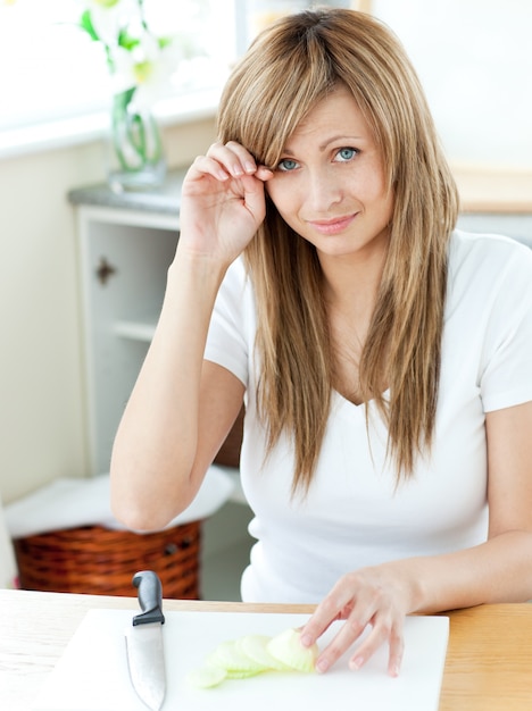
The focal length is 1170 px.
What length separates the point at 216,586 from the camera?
2777 mm

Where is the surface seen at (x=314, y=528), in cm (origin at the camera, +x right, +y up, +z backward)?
(6, -22, -148)

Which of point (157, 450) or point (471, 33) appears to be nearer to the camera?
point (157, 450)

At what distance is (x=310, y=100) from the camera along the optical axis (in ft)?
4.36

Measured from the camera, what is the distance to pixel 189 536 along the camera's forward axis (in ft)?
7.95

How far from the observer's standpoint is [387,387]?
146 centimetres

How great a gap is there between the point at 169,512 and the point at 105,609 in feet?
0.91

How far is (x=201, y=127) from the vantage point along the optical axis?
284 centimetres

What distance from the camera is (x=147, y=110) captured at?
2.44m

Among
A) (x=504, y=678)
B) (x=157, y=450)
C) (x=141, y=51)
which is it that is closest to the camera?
(x=504, y=678)

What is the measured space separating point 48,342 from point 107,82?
682 millimetres

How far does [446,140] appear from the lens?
2520 mm

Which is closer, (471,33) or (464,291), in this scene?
(464,291)

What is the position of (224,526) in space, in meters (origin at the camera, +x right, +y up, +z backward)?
(-0.11, -0.44, -2.97)

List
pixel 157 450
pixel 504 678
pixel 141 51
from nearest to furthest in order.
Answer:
pixel 504 678 → pixel 157 450 → pixel 141 51

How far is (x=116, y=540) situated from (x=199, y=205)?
1.00 m

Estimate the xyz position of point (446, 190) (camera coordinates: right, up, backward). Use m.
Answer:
(0.22, 0.20, -1.44)

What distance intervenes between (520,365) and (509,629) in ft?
1.21

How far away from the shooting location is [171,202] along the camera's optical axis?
2352mm

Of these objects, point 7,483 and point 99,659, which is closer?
point 99,659

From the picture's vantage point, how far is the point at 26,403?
2439 mm

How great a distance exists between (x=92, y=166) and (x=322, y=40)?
1.27m

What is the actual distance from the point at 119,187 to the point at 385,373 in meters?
1.16
